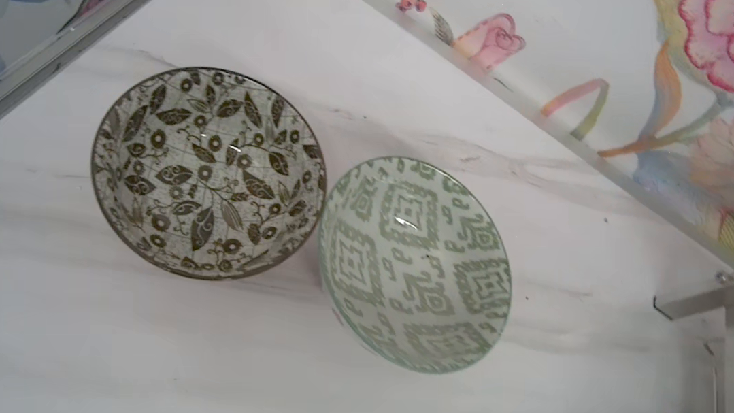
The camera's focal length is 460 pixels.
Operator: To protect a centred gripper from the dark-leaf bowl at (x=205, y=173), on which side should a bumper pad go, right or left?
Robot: left
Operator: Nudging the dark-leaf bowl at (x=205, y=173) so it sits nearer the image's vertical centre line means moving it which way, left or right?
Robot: right
